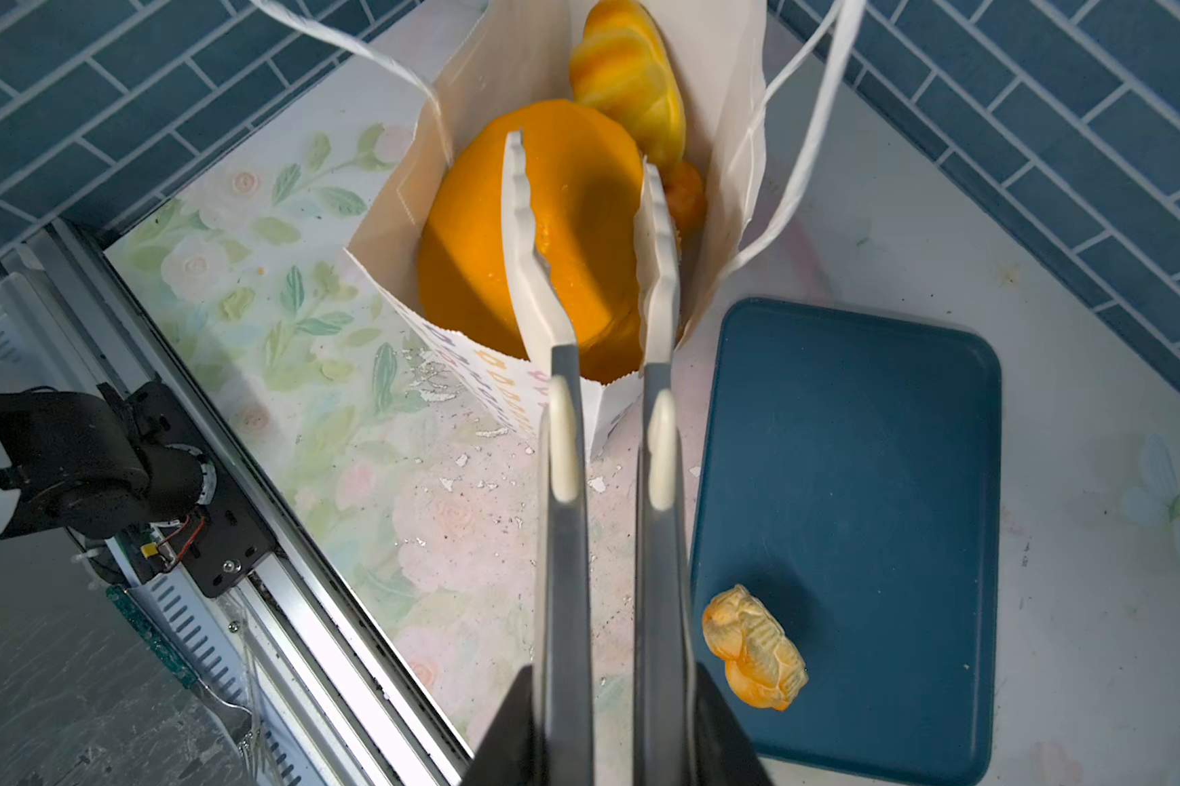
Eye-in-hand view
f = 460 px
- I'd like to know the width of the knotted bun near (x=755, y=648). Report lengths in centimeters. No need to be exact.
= 5
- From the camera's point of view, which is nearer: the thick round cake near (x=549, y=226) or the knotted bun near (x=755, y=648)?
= thick round cake
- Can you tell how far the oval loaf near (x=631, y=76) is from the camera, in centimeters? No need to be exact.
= 24
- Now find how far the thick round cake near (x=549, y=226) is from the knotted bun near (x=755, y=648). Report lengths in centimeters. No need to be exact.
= 30
